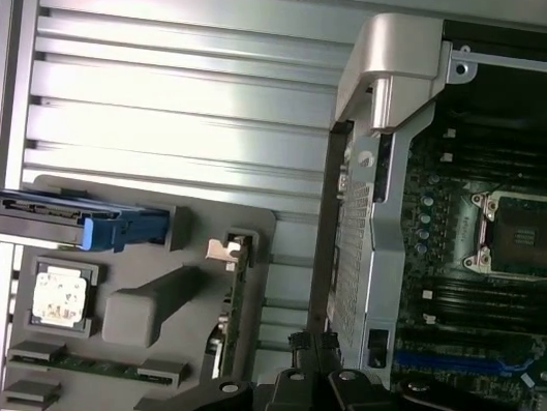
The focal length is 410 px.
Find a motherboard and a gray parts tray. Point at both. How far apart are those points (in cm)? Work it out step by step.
Motherboard: at (513, 315), depth ≈ 35.6 cm
Gray parts tray: at (90, 394), depth ≈ 36.4 cm
Offset across the image ≈ 38.4 cm
Depth offset = 36.4 − 35.6 = 0.8 cm
Distance = √(offset across the image² + depth offset²) = √(38.4² + 0.8²) = 38.4 cm
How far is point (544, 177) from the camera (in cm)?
35.4
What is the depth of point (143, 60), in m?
0.366
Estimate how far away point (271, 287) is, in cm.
37.2
